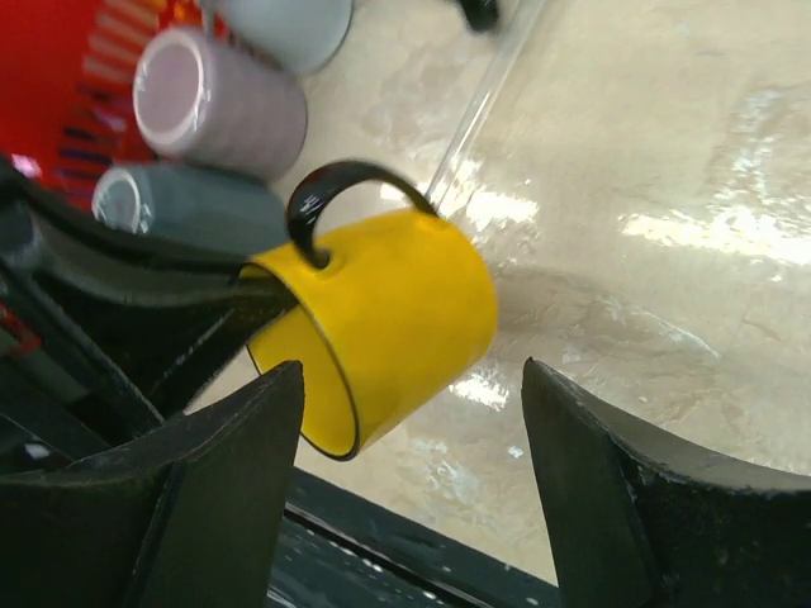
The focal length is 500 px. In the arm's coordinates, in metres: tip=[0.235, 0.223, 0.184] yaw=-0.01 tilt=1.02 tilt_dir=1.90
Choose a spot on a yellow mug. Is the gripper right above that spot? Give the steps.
Yellow mug: pixel (393, 317)
Spot straight below the gripper: (550, 355)
Error right in the image ≈ -0.019 m
Error up in the image ≈ 0.018 m
Image right, in the arm's axes = (cos(yaw), sin(yaw)) = (cos(-0.01), sin(-0.01)) = (1.000, -0.010)
Image up, in the arm's axes = (-sin(yaw), cos(yaw)) = (0.010, 1.000)
Move = error right · image right + error up · image up = -0.019 · (1.000, -0.010) + 0.018 · (0.010, 1.000) = (-0.019, 0.018) m
Goal = tip + move = (0.235, 0.223) + (-0.019, 0.018) = (0.216, 0.241) m
Distance to move = √((-0.019)² + 0.018²) = 0.026 m
Lined up (within 0.02 m)? 0.026 ≥ 0.02, so no
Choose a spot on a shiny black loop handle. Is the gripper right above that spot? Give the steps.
Shiny black loop handle: pixel (338, 176)
Spot straight below the gripper: (550, 355)
Error right in the image ≈ -0.024 m
Error up in the image ≈ 0.062 m
Image right, in the arm's axes = (cos(yaw), sin(yaw)) = (cos(-0.01), sin(-0.01)) = (1.000, -0.010)
Image up, in the arm's axes = (-sin(yaw), cos(yaw)) = (0.010, 1.000)
Move = error right · image right + error up · image up = -0.024 · (1.000, -0.010) + 0.062 · (0.010, 1.000) = (-0.023, 0.062) m
Goal = tip + move = (0.235, 0.223) + (-0.023, 0.062) = (0.212, 0.285) m
Distance to move = √((-0.023)² + 0.062²) = 0.066 m
Lined up (within 0.02 m)? 0.066 ≥ 0.02, so no
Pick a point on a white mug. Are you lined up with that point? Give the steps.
White mug: pixel (299, 32)
Spot straight below the gripper: (550, 355)
Error right in the image ≈ -0.155 m
Error up in the image ≈ 0.221 m
Image right, in the arm's axes = (cos(yaw), sin(yaw)) = (cos(-0.01), sin(-0.01)) = (1.000, -0.010)
Image up, in the arm's axes = (-sin(yaw), cos(yaw)) = (0.010, 1.000)
Move = error right · image right + error up · image up = -0.155 · (1.000, -0.010) + 0.221 · (0.010, 1.000) = (-0.153, 0.223) m
Goal = tip + move = (0.235, 0.223) + (-0.153, 0.223) = (0.082, 0.446) m
Distance to move = √((-0.153)² + 0.223²) = 0.270 m
Lined up (within 0.02 m)? 0.270 ≥ 0.02, so no
